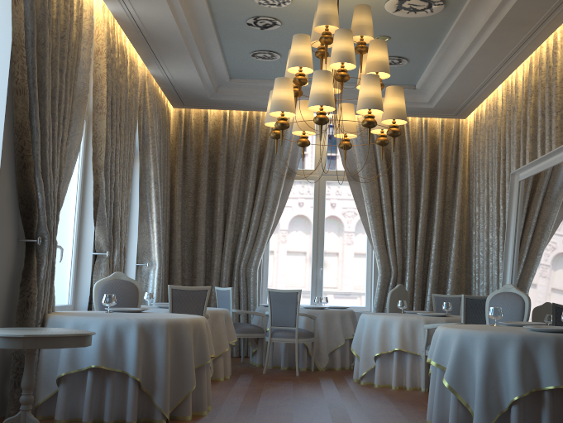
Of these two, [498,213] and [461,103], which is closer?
[498,213]

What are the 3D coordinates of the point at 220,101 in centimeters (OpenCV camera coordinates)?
(-98, -177, 1180)

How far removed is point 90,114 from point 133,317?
350cm

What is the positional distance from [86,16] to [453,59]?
15.5 ft

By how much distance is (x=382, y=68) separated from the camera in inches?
280

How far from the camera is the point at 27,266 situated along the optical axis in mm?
6262

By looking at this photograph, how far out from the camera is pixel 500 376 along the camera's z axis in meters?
5.59

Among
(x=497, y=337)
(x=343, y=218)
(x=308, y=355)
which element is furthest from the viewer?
(x=343, y=218)

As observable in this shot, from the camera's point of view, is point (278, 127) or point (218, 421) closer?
point (218, 421)

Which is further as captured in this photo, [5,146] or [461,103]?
[461,103]

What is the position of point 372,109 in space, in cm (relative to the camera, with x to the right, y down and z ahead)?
(87, -97, 696)

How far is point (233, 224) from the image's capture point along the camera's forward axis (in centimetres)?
1209

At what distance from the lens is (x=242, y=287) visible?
11.9 meters

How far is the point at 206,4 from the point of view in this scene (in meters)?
8.29

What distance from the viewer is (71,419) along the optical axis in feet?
19.7

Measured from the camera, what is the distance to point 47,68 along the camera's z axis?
6.22 m

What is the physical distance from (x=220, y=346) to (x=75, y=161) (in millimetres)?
2959

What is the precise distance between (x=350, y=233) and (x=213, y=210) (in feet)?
23.9

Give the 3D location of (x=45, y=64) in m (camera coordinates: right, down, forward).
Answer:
(-1.98, -1.24, 6.21)

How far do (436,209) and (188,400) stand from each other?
6.96m

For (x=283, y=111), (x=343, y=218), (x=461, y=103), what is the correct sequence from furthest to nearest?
(x=343, y=218), (x=461, y=103), (x=283, y=111)

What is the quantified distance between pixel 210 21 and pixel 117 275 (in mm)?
3234

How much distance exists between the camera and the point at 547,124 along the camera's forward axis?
8.44m
